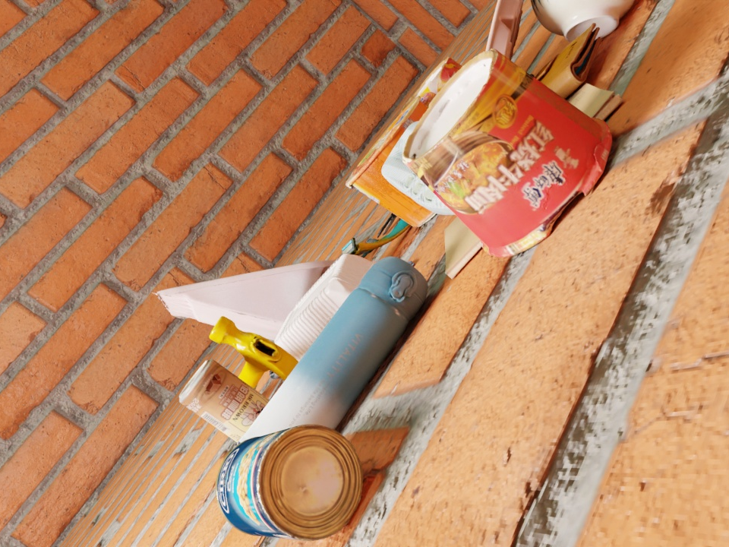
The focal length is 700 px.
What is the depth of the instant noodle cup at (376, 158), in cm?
92.3
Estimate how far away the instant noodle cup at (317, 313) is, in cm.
91.1
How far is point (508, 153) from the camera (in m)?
0.49
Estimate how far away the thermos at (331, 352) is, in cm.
63.3
